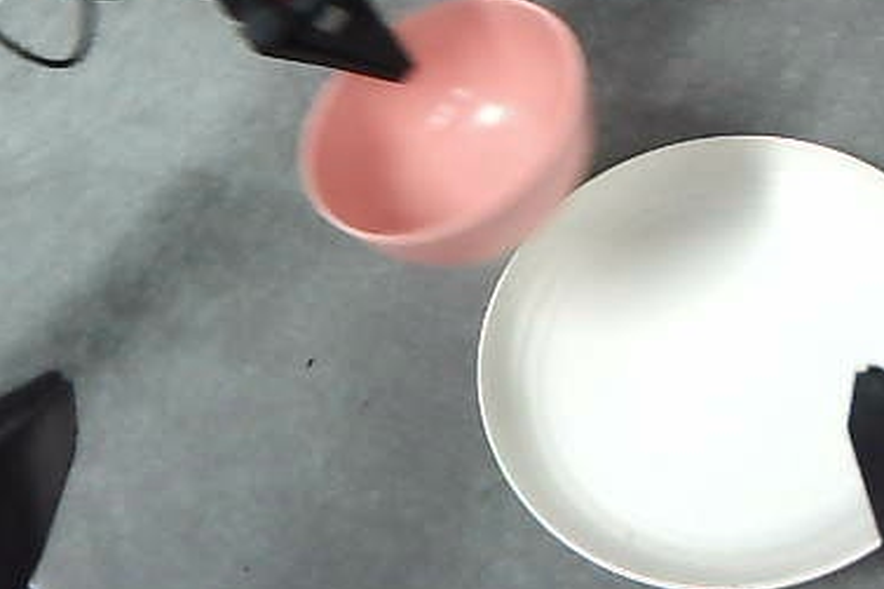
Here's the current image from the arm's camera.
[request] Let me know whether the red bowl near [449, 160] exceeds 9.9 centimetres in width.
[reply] Yes.
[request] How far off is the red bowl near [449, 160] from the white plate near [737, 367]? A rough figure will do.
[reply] Close to 16 centimetres.
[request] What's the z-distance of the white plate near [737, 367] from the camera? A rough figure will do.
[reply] Its depth is about 44 centimetres.
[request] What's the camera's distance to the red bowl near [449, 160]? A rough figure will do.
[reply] It's 50 centimetres away.
